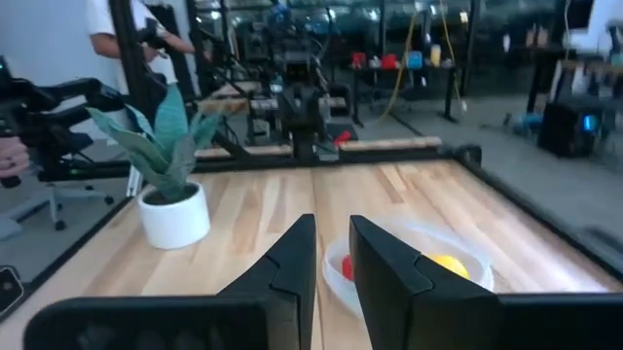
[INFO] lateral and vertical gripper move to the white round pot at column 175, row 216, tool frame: 8.2 in left; 6.5 in down.
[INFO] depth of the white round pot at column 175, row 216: 18.3 in.
